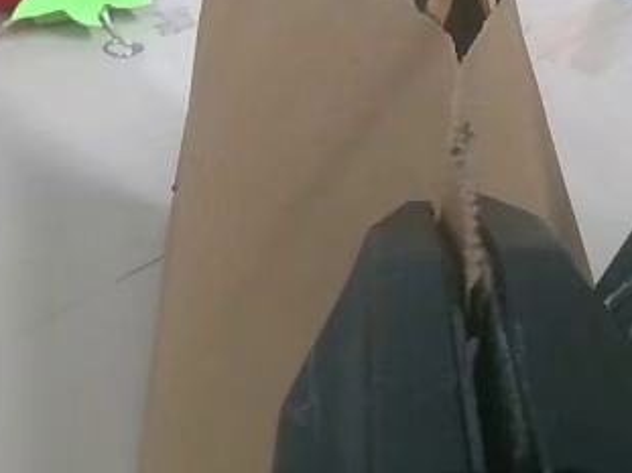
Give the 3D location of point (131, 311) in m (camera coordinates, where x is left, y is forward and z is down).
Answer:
(0.056, 0.253, 0.023)

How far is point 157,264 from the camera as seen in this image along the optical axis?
0.27 meters

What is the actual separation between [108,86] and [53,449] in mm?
195

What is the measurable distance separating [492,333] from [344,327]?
1.3 centimetres

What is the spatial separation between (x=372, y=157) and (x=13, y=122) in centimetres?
25.7

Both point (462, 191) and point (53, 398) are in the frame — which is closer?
point (462, 191)

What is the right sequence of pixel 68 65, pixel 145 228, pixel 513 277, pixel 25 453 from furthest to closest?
pixel 68 65
pixel 145 228
pixel 25 453
pixel 513 277

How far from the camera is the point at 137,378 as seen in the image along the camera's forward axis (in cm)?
23.4

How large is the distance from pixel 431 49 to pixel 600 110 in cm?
36.9

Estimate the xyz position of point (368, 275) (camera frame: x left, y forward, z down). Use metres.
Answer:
(-0.005, 0.073, 0.003)

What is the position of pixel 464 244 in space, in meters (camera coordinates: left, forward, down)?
(-0.014, 0.078, 0.001)

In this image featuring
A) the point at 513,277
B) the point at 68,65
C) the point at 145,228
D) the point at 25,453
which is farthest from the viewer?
the point at 68,65

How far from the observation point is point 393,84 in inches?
4.07

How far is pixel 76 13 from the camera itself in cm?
37.8

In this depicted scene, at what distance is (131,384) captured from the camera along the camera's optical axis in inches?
9.11

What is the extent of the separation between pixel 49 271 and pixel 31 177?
5.3cm

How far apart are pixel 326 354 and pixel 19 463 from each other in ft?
0.54

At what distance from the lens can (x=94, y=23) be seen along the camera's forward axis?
383mm

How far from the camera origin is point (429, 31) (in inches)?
3.91

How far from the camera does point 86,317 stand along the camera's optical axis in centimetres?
24.8

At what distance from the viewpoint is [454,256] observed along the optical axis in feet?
0.26

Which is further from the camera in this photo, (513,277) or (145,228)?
(145,228)
